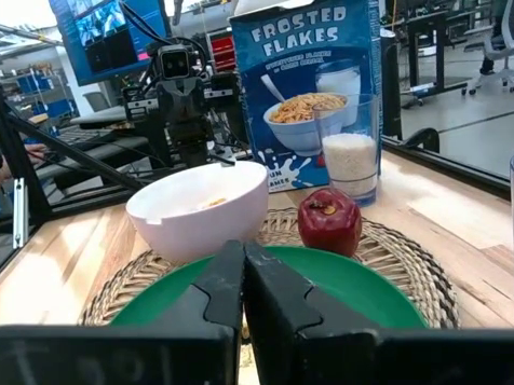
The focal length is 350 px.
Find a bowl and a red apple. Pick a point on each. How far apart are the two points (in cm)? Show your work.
Bowl: at (186, 228), depth: about 37.2 cm
Red apple: at (329, 220), depth: about 33.3 cm
Gap in the image plane: about 14.0 cm
Depth gap = 37.2 - 33.3 = 3.9 cm
Total distance = sqrt(gap in the image plane^2 + depth gap^2) = sqrt(14.0^2 + 3.9^2) = 14.5 cm
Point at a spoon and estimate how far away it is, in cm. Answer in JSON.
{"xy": [267, 81], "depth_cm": 55.1}
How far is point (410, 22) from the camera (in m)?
3.855
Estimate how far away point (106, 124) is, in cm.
122.9
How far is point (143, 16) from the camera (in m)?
1.066
